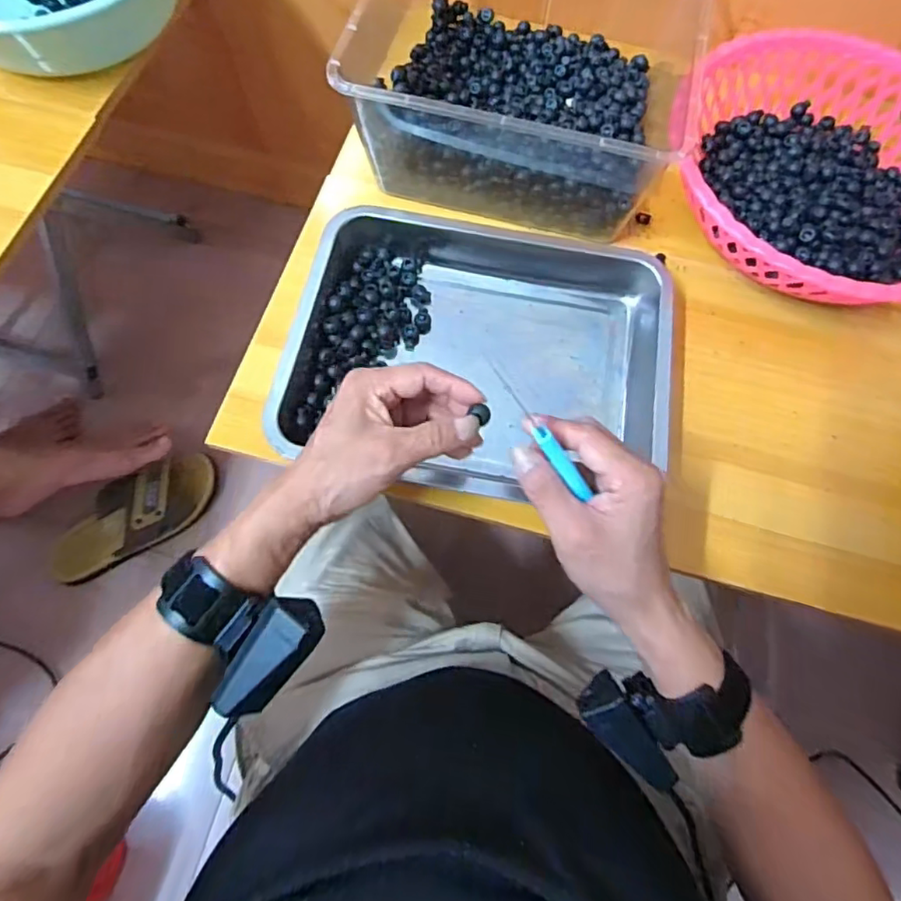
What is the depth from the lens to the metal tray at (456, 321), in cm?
51.6
